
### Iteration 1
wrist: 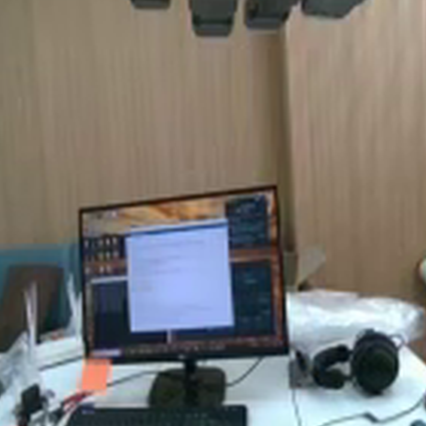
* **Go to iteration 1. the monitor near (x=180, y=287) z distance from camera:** 42.4 inches.

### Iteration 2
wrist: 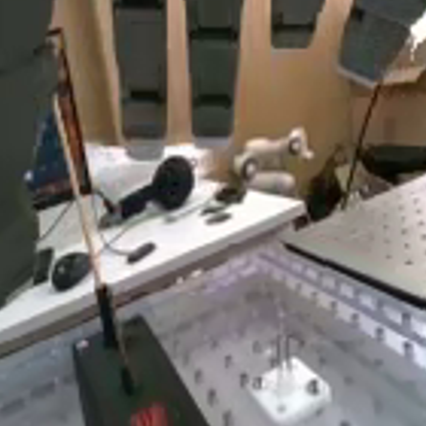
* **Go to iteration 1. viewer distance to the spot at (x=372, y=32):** 99.1 inches.
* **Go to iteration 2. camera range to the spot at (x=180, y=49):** 103.9 inches.
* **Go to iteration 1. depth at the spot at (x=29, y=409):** 41.2 inches.
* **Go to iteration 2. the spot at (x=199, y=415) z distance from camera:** 10.1 inches.
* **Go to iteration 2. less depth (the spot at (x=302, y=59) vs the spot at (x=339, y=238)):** The spot at (x=339, y=238).
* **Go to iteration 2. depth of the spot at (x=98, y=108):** 105.9 inches.
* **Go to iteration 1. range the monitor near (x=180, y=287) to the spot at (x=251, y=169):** 69.6 inches.
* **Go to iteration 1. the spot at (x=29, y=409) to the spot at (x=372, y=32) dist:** 93.2 inches.
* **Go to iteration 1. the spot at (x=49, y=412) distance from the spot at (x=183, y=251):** 18.3 inches.
